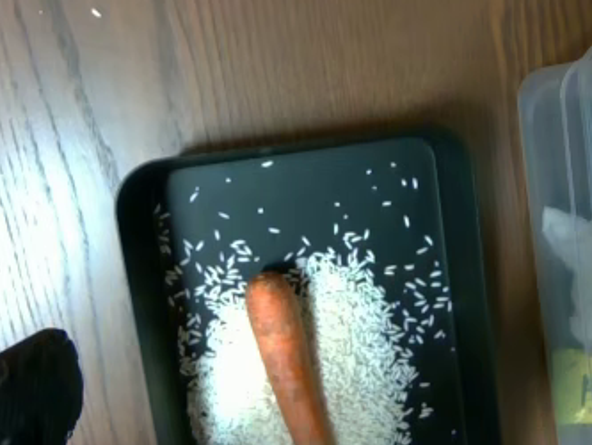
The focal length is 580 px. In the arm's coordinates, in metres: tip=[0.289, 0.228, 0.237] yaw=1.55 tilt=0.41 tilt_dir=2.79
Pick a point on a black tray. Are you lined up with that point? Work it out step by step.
Black tray: pixel (288, 182)
Going straight down, the gripper lands at: (279, 180)
Error right in the picture ≈ 0.006 m
Error up in the picture ≈ -0.001 m
Picture right, in the arm's axes = (cos(yaw), sin(yaw)) = (cos(1.55), sin(1.55)) = (0.021, 1.000)
Picture up, in the arm's axes = (-sin(yaw), cos(yaw)) = (-1.000, 0.021)
Move = error right × picture right + error up × picture up = 0.006 × (0.021, 1.000) + (-0.001) × (-1.000, 0.021) = (0.001, 0.006) m
Target = tip + move = (0.289, 0.228) + (0.001, 0.006) = (0.290, 0.234) m
Distance to move = √(0.001² + 0.006²) = 0.006 m
Lined up (within 0.02 m)? 0.006 < 0.02, so yes
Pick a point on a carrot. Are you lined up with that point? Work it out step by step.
Carrot: pixel (272, 307)
Going straight down, the gripper lands at: (279, 180)
Error right in the picture ≈ -0.004 m
Error up in the picture ≈ -0.067 m
Picture right, in the arm's axes = (cos(yaw), sin(yaw)) = (cos(1.55), sin(1.55)) = (0.021, 1.000)
Picture up, in the arm's axes = (-sin(yaw), cos(yaw)) = (-1.000, 0.021)
Move = error right × picture right + error up × picture up = -0.004 × (0.021, 1.000) + (-0.067) × (-1.000, 0.021) = (0.067, -0.005) m
Target = tip + move = (0.289, 0.228) + (0.067, -0.005) = (0.356, 0.223) m
Distance to move = √(0.067² + (-0.005)²) = 0.067 m
Lined up (within 0.02 m)? 0.067 ≥ 0.02, so no
